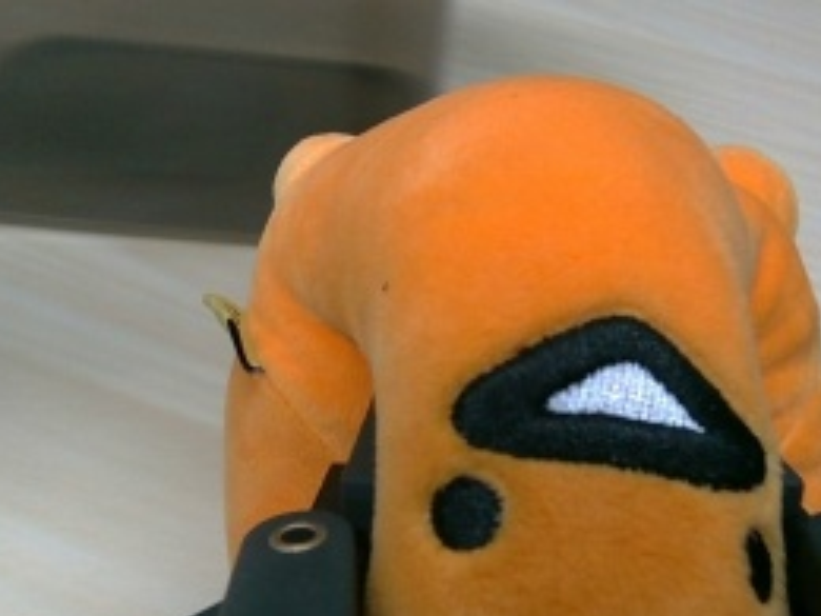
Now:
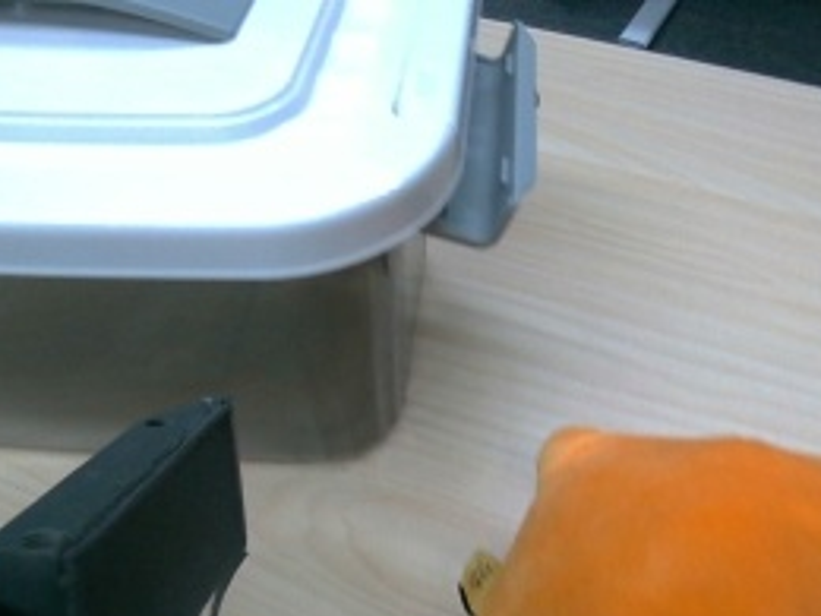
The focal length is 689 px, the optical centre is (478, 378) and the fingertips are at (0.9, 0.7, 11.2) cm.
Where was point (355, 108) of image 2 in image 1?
out of view
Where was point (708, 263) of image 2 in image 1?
[711, 111]
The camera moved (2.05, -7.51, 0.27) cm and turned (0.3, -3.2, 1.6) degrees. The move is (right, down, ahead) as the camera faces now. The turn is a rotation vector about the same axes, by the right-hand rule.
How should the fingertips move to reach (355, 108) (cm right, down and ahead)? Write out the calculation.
Same point in image 1: out of view, so can't triangulate
Depth ≈ 15.7 cm
Right of the camera = (x − centre x) × depth / focal length = (355 − 478) × 15.7 / 689 = -2.8 cm
Down from the camera = (y − centre y) × depth / focal length = (108 − 378) × 15.7 / 689 = -6.2 cm
From the fingertips = (right, down, depth) − fingertips = (-2.8, -6.2, 15.7) − (0.9, 0.7, 11.2) = (-3.7, -6.9, 4.5) cm
Would the fingertips close on that exact spot? no
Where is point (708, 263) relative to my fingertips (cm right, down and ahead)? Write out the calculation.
Same point in image 1: (711, 111)
Lens distortion: small
With the camera's turn undone = (711, 111) rotated by (-0.3, 3.2, -1.6) degrees = (746, 103)
Parallax in y = 103 − 263 = -160 px
Pixels from centre = 103 − 378 = -275 px
Depth = (focal length × move down − pixels from centre × move ahead) / parallax = (689 × (-7.51) − (-275) × 0.27) / (-160) = (-5174.39 − (-74.25)) / (-160) = -5100.14 / (-160) = 31.9 cm
Right of the camera = (x − centre x) × depth / focal length = (708 − 478) × 31.9 / 689 = 10.6 cm
Down from the camera = (y − centre y) × depth / focal length = (263 − 378) × 31.9 / 689 = -5.3 cm
From the fingertips = (right, down, depth) − fingertips = (10.6, -5.3, 31.9) − (0.9, 0.7, 11.2) = (9.7, -6.0, 20.7) cm
Would the fingertips close on that exact spot? no
